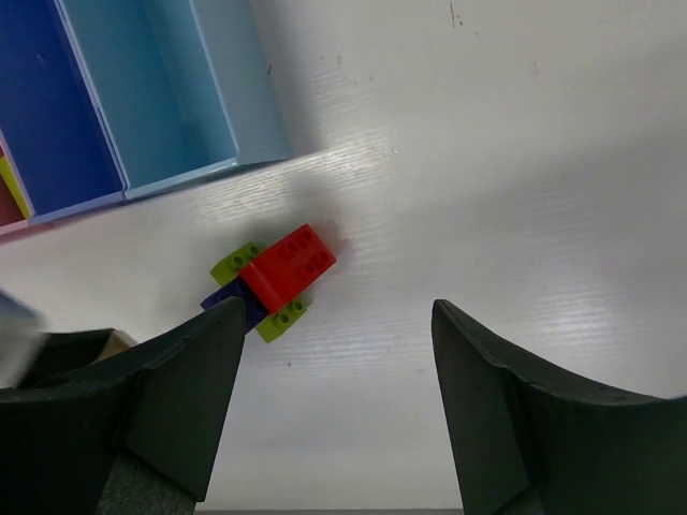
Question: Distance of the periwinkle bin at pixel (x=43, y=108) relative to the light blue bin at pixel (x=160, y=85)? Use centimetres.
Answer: ~7.9 cm

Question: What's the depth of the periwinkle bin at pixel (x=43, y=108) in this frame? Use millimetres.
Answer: The depth is 274 mm.

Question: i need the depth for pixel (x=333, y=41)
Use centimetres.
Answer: Approximately 25.6 cm.

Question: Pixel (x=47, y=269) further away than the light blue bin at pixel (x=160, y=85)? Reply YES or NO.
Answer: YES.

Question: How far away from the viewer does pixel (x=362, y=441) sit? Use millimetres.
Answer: Pixel (x=362, y=441) sits about 325 mm away.

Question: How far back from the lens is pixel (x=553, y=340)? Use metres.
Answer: Looks like 0.269 m.

